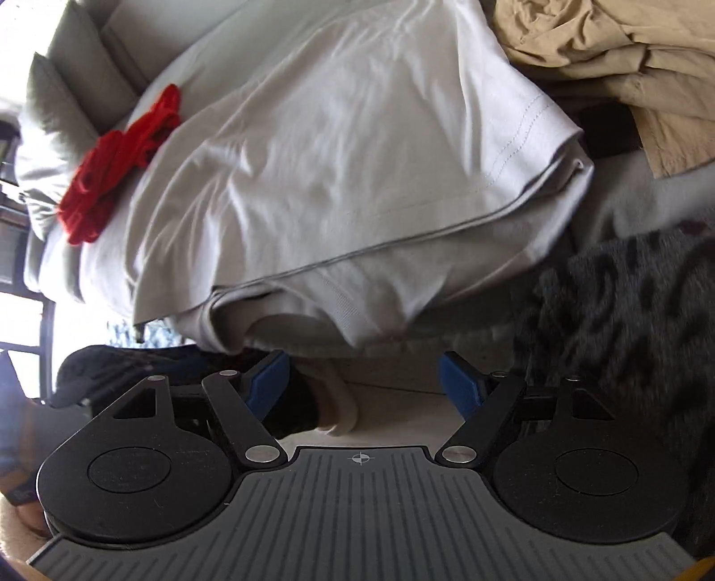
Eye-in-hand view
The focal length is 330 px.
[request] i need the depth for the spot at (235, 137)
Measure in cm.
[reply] 26.3 cm
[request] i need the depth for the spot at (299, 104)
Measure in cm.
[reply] 23.8 cm
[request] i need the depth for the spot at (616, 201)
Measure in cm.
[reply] 13.1 cm
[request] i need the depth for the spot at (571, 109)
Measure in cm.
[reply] 14.7 cm
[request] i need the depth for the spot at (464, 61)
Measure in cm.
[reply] 16.2 cm
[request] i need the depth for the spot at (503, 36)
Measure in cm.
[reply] 14.7 cm
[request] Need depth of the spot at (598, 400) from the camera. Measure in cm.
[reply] 6.9 cm
